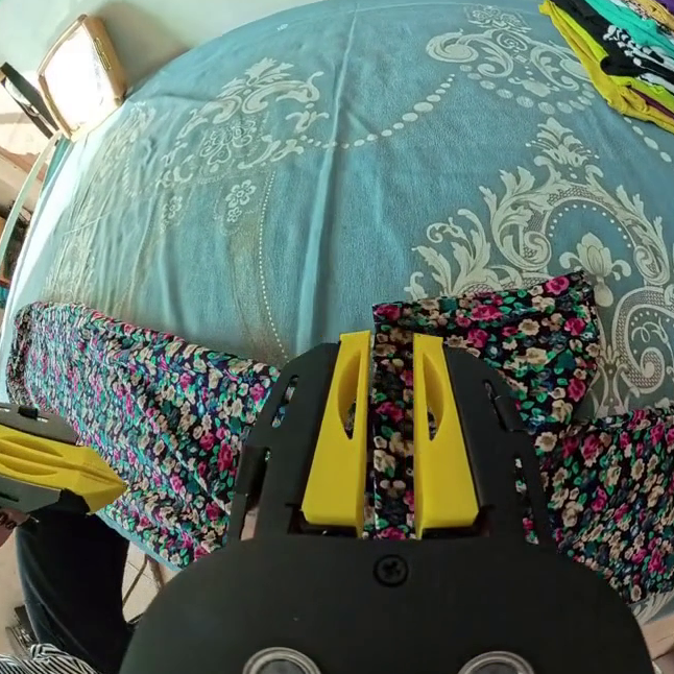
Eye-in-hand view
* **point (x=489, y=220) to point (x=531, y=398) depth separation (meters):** 0.046
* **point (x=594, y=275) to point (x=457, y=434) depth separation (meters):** 0.088
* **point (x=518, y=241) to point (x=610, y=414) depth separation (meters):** 0.047
